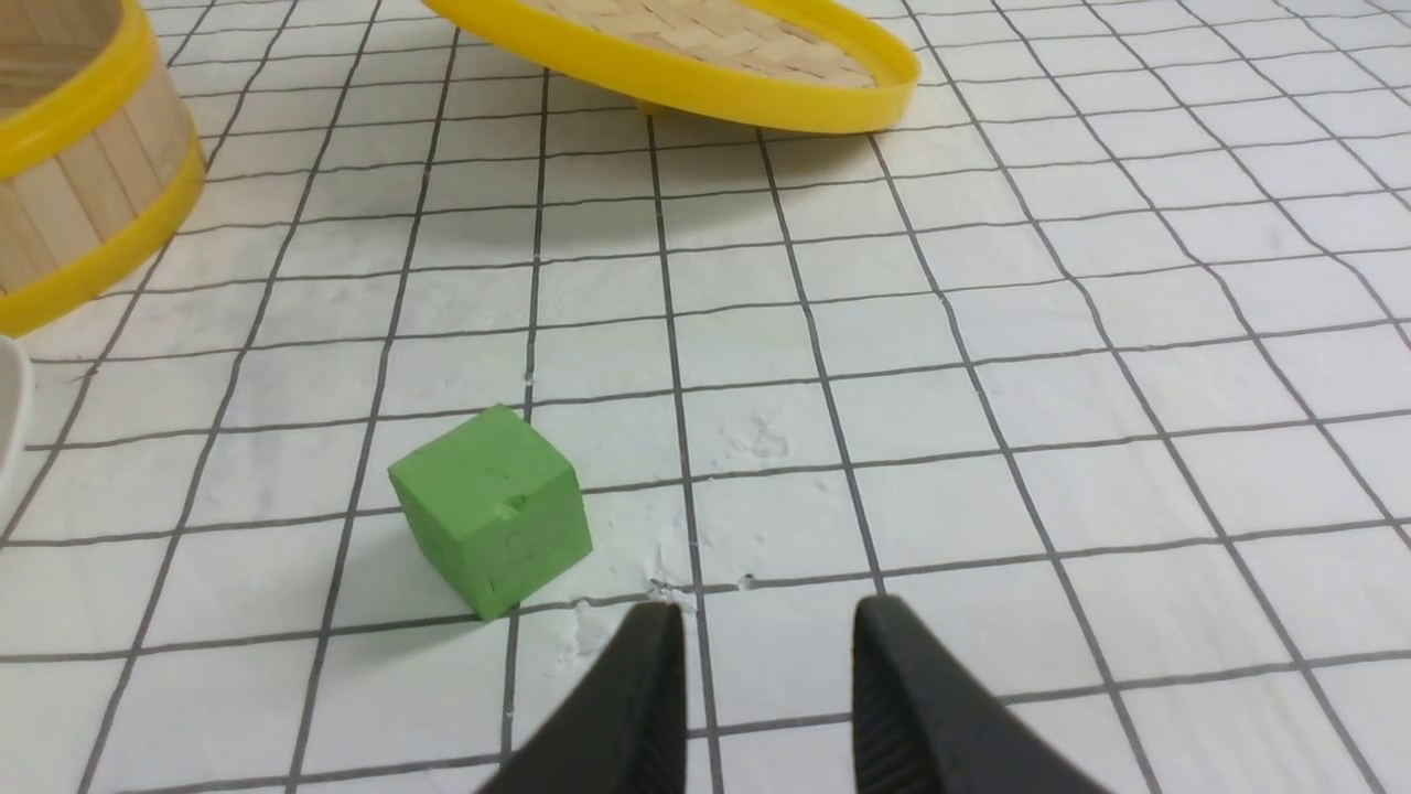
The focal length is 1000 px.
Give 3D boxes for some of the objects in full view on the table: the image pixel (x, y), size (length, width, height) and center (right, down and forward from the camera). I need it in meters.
green cube: [492, 505]; [0.037, 0.034, 0.034]; [-0.054, 0.032, 0.258] m

